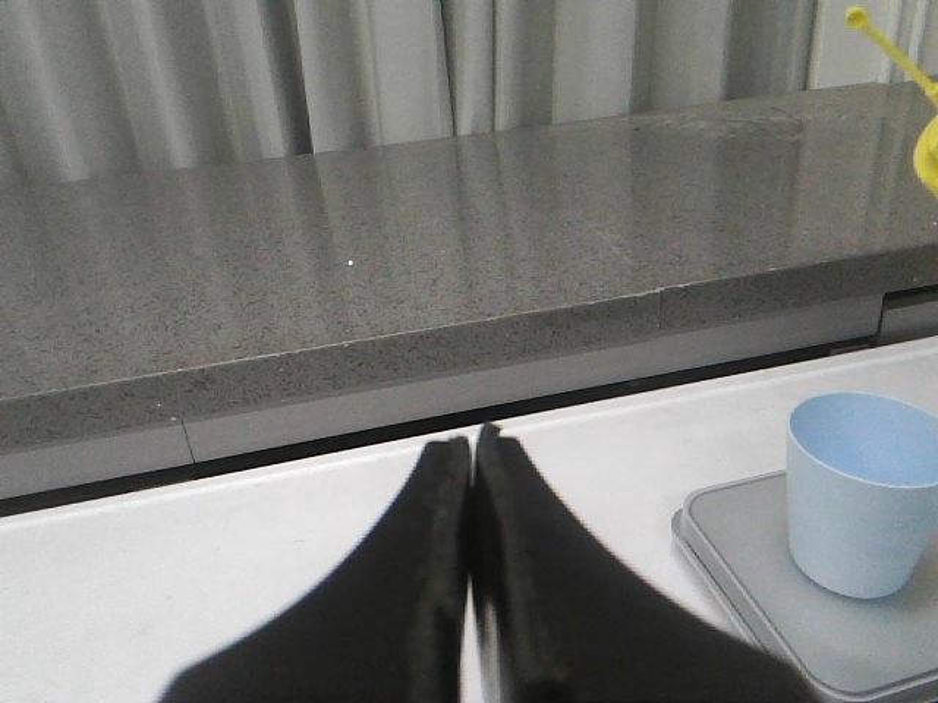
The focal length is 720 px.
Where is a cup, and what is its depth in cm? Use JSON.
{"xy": [861, 447], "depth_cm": 37.4}
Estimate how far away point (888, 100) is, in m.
1.089
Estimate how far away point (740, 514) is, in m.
0.419
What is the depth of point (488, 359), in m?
0.555
